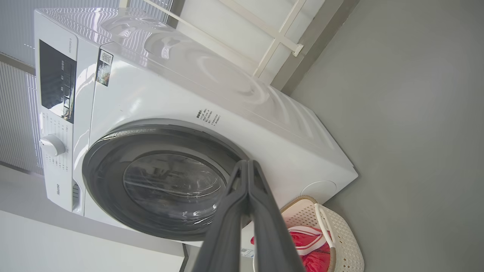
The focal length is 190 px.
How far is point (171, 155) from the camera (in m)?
0.442
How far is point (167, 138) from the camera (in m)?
0.384
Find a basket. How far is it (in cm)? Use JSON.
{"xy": [300, 214], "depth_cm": 53.6}
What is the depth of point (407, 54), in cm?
55.1
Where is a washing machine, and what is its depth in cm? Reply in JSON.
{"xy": [157, 113], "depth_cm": 38.2}
